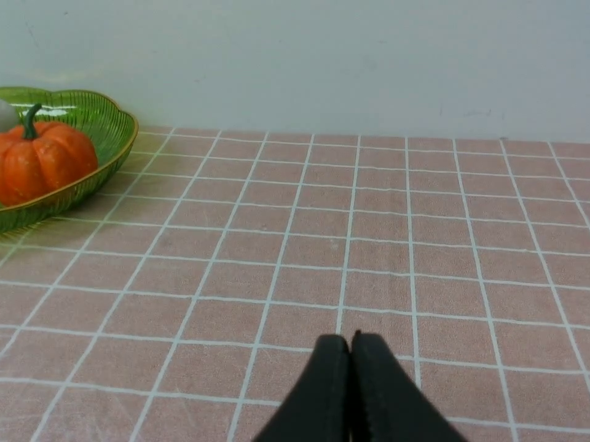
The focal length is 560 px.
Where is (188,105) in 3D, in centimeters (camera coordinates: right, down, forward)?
(-10.5, -11.5, 56.8)

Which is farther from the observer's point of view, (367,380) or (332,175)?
(332,175)

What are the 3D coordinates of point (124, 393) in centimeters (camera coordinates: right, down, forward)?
(-8.8, 9.0, 29.5)

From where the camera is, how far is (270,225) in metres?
0.42

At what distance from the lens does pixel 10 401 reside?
0.30 meters

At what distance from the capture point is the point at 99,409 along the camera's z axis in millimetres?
288

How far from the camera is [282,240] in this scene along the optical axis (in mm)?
407

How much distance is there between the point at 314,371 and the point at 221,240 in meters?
0.32

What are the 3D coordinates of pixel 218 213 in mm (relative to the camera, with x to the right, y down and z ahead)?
(-60, -6, 441)

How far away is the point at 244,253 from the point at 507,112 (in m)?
0.30

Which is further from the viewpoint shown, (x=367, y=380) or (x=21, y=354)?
(x=21, y=354)

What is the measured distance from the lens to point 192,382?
0.30m

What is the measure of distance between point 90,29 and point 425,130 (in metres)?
0.33

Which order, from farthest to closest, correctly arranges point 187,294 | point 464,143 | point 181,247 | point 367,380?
point 464,143 → point 181,247 → point 187,294 → point 367,380

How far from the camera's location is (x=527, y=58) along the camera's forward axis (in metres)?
0.49

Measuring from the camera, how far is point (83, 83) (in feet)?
1.87

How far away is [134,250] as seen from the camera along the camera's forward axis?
402 mm

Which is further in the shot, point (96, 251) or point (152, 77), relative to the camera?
point (152, 77)

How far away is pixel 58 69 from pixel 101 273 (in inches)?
10.93

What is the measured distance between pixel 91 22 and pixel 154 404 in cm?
38.4

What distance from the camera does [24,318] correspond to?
34.9cm

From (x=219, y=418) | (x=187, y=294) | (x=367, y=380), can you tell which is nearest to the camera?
(x=367, y=380)

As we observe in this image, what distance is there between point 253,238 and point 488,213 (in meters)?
0.18
